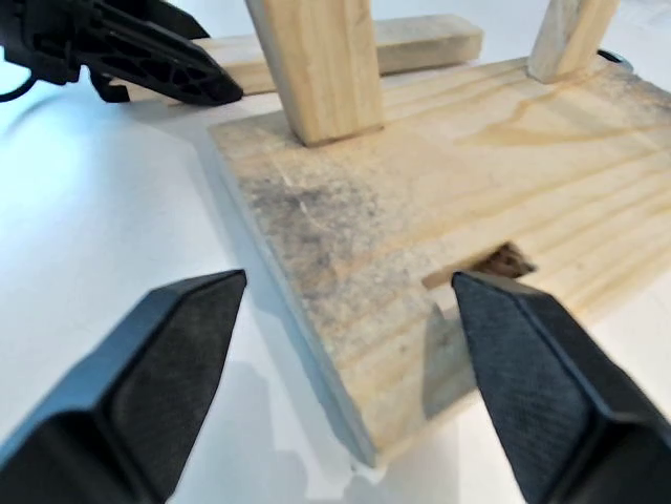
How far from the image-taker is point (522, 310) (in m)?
0.067

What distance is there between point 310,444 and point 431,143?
13.3cm

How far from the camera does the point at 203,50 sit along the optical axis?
0.629 feet

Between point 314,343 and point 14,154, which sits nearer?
point 314,343

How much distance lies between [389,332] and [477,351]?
0.025 metres

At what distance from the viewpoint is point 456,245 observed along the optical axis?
0.116 m

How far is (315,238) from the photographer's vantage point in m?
0.114

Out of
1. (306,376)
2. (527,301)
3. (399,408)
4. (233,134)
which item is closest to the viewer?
(527,301)

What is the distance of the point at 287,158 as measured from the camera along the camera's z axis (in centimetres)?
13.9

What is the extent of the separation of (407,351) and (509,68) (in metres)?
0.213

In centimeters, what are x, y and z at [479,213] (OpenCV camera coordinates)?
(5.5, -2.1, 12.5)

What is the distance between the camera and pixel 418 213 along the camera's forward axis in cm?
12.2

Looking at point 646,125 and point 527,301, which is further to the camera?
point 646,125

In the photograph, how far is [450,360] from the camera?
9.5 centimetres

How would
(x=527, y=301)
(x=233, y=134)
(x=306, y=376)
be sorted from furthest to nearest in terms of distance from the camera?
(x=233, y=134)
(x=306, y=376)
(x=527, y=301)

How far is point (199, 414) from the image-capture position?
0.243 ft

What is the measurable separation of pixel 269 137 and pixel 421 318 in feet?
0.351

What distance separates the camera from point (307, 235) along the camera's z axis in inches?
4.55

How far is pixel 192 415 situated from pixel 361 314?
0.052 metres

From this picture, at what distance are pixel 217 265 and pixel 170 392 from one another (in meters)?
0.086

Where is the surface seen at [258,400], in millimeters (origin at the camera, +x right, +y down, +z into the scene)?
(-28, 46, 109)

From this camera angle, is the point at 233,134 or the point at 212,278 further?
the point at 233,134

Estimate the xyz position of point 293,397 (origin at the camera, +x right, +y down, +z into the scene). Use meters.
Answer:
(-0.016, 0.045, 0.110)
